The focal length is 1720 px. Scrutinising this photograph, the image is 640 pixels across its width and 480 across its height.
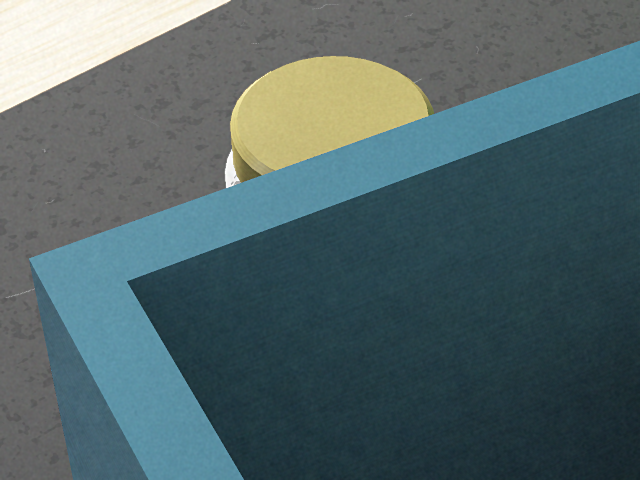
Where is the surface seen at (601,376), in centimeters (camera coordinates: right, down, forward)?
(6.6, 3.2, 40.4)

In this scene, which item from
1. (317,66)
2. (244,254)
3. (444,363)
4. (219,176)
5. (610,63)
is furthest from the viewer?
(219,176)

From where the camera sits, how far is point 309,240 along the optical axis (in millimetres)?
323

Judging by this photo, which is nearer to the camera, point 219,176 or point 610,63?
point 610,63

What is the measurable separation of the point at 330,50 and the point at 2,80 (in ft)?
4.44

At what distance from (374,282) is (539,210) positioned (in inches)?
1.51

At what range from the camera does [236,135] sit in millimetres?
465

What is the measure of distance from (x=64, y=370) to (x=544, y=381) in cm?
12.4

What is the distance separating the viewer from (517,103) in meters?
0.34

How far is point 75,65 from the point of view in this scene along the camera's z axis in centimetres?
201.3

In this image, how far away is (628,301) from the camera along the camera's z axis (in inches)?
15.29

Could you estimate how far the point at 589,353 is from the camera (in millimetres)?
395

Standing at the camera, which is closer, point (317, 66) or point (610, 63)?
point (610, 63)

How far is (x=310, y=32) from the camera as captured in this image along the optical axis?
0.71 m

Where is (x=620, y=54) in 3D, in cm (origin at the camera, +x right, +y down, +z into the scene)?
(6.1, -3.8, 34.9)

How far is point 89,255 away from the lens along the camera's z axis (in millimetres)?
312

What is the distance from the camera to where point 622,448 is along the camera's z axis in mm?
431

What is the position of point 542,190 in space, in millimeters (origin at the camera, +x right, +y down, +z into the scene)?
(45, -10, 347)

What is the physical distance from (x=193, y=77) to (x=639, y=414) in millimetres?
314

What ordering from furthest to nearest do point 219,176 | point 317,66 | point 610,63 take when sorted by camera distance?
point 219,176
point 317,66
point 610,63

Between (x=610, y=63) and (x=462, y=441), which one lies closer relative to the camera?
(x=610, y=63)

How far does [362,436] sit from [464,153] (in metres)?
0.08

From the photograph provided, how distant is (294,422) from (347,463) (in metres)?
0.03
